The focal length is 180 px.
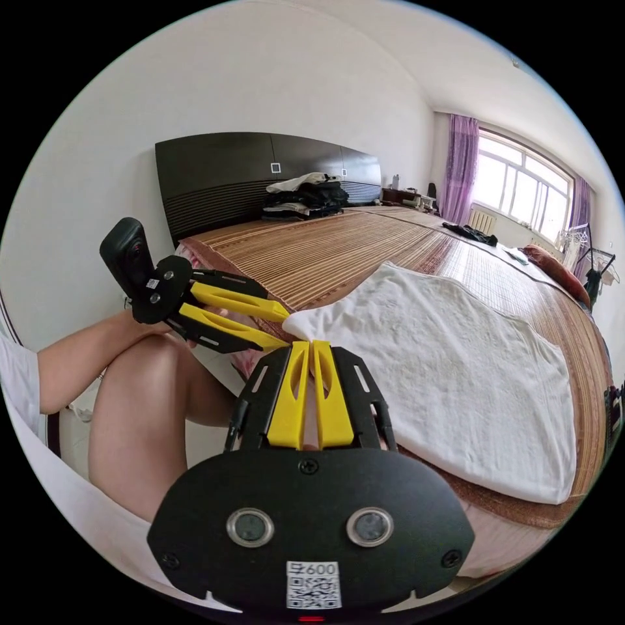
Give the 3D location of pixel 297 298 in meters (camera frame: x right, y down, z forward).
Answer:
(-0.022, -0.038, 0.319)

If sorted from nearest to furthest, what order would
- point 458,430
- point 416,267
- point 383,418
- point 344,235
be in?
point 383,418 → point 458,430 → point 416,267 → point 344,235

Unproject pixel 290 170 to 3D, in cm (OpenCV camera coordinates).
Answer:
(-13.1, -100.6, 98.8)

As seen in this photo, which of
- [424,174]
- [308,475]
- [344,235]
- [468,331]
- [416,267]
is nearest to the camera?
[308,475]

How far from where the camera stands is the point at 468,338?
23.8 cm

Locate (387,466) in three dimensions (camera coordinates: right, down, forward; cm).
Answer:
(2.3, 4.4, 4.2)

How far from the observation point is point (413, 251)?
531 mm

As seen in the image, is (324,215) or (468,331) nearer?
(468,331)

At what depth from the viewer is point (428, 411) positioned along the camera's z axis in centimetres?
16.4

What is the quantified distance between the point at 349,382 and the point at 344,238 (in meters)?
0.61

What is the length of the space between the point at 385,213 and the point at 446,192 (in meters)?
3.08

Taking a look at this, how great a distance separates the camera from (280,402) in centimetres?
7.3

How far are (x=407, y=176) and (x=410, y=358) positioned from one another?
327.4 cm

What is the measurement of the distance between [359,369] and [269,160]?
131.4cm

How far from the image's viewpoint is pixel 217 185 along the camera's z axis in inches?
29.65

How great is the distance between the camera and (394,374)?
0.657 ft

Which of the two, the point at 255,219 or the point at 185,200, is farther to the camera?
the point at 255,219

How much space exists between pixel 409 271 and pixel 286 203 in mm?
727

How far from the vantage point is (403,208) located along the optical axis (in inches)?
59.67

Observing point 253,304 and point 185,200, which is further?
point 185,200

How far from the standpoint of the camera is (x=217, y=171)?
71.8 centimetres

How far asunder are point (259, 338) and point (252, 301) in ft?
0.14

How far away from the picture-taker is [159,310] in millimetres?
146
